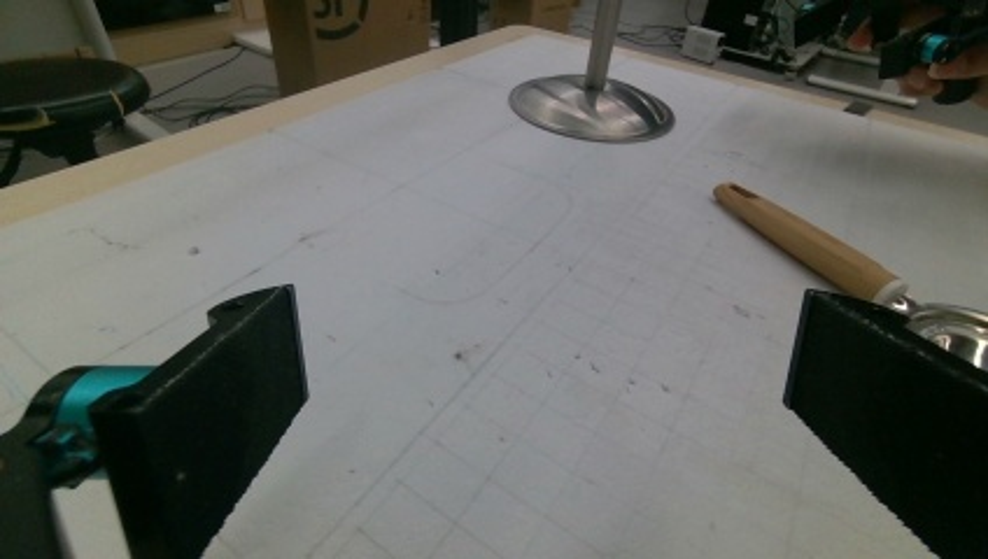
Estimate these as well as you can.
Pulling the wooden handle toward the side edge of the photo it's closest to: left or right?
right
Suppose the image is mirrored so that its top and bottom trade places. Is the wooden handle then on the left or right side?
right
